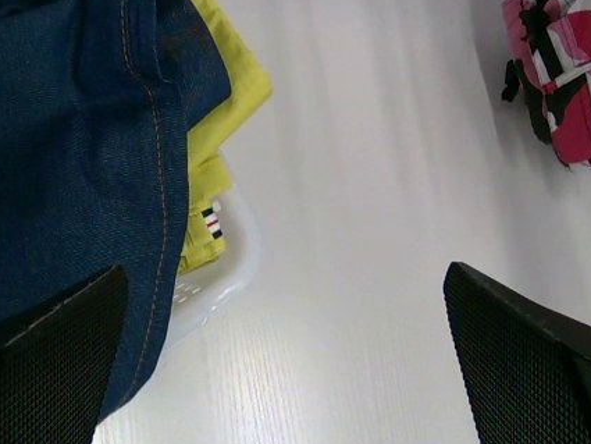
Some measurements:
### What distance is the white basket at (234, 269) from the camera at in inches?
13.3 inches

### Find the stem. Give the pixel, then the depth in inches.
The camera can't see the stem from here.

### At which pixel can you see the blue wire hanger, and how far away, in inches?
I can't find the blue wire hanger in this picture.

